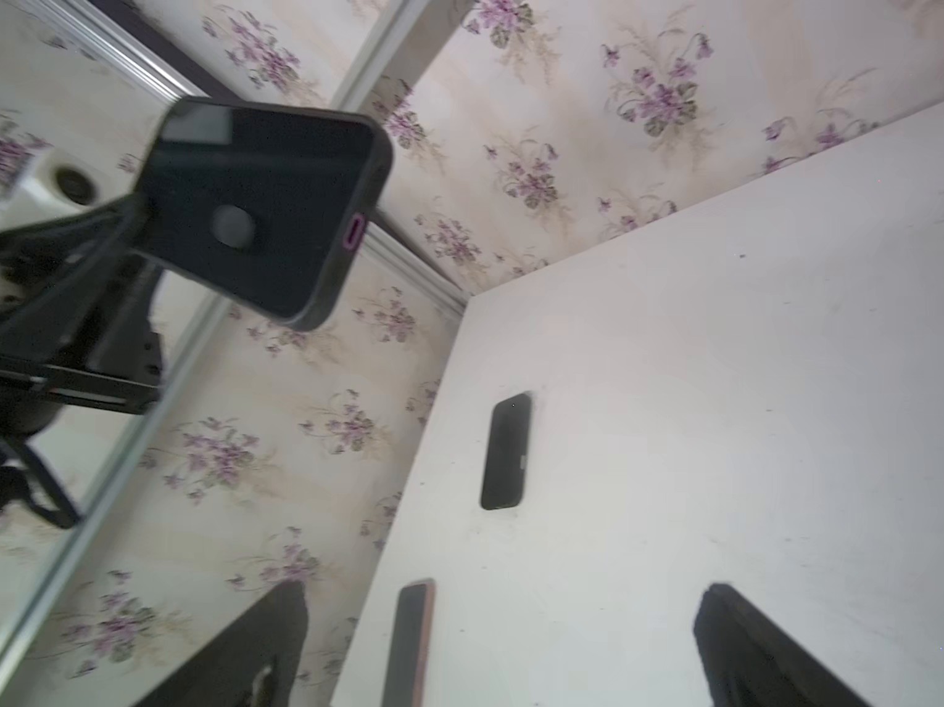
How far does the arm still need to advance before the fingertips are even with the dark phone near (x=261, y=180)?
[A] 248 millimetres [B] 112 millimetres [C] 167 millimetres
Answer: B
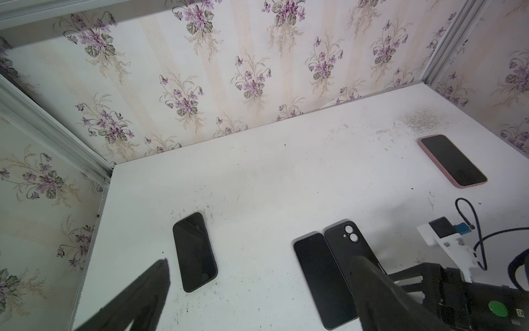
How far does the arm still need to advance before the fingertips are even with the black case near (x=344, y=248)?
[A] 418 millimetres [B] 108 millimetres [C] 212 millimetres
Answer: C
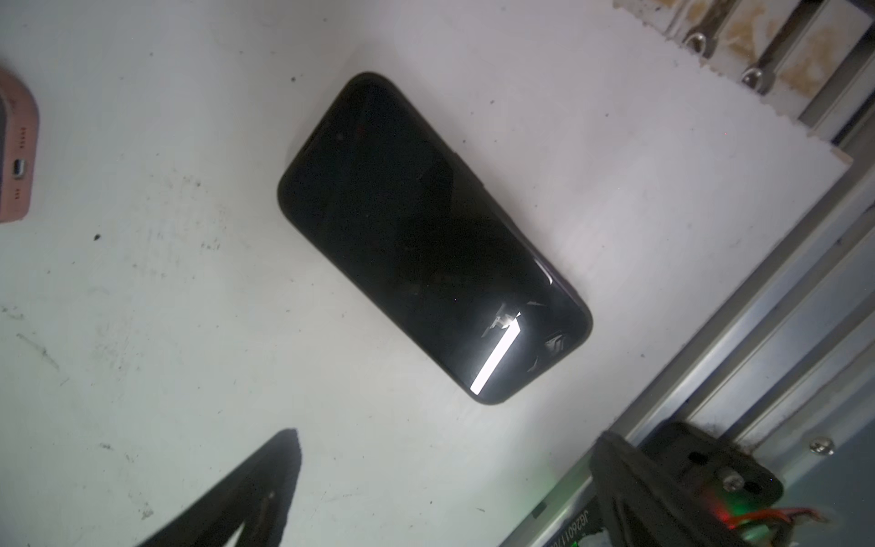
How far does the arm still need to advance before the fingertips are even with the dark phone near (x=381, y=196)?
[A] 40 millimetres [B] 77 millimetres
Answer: B
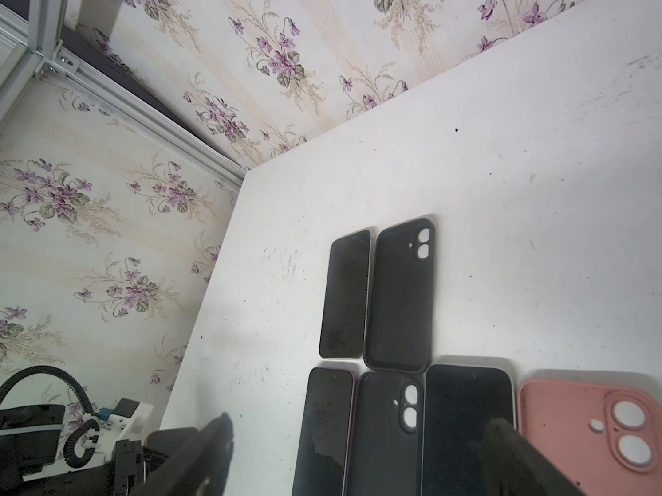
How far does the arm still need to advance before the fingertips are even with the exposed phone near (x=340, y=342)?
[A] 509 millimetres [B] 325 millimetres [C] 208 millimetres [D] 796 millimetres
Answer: C
